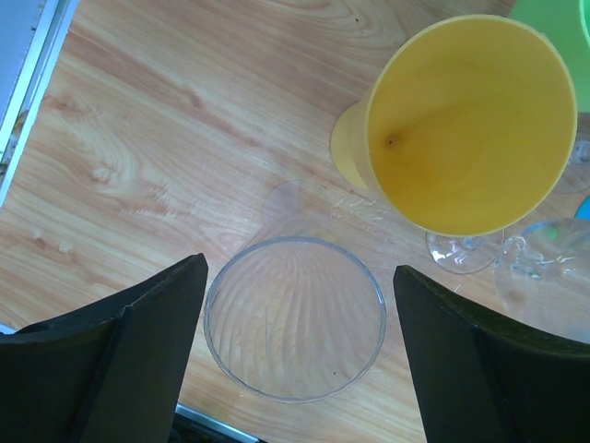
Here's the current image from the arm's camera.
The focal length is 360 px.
The gripper's remaining advance to be level with the yellow cup at (462, 133) is 90 millimeters.
Aligning the TCP with the green cup at (560, 18) requires a shift to the right.
From the hand's current position, the yellow cup at (462, 133) is to the right.
Along the gripper's pointing direction, the green cup at (560, 18) lies ahead of the fingertips by 73 millimeters.
